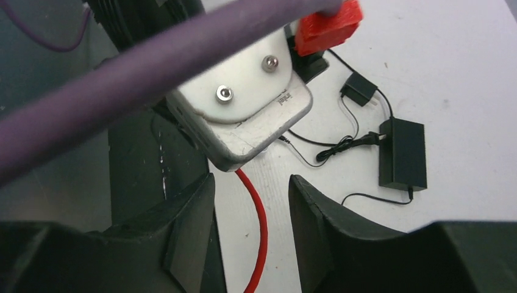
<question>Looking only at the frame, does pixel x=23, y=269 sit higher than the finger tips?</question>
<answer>No.</answer>
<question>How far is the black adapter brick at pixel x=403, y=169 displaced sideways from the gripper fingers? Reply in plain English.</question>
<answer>The left-right offset of the black adapter brick at pixel x=403, y=169 with respect to the end effector is 221 mm right.</answer>
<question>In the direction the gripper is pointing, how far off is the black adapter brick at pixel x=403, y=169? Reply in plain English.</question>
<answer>The black adapter brick at pixel x=403, y=169 lies ahead of the gripper tips, along the gripper axis, by 142 mm.</answer>
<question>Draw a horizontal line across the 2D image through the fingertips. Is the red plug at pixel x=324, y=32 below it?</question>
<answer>No.</answer>
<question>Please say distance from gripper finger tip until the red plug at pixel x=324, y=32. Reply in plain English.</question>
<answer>From the fingertips, the distance to the red plug at pixel x=324, y=32 comes to 91 mm.</answer>
